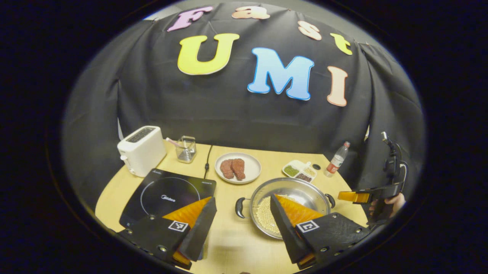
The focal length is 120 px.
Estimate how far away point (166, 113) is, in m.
0.651
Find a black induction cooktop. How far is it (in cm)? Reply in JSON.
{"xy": [168, 192], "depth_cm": 32.9}
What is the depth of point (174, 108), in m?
0.640
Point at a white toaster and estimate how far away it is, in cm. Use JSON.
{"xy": [141, 148], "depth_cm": 37.0}
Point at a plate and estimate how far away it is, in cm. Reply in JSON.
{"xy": [252, 168], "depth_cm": 59.1}
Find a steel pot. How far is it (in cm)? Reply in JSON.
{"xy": [301, 188], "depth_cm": 41.9}
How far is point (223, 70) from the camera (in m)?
0.555
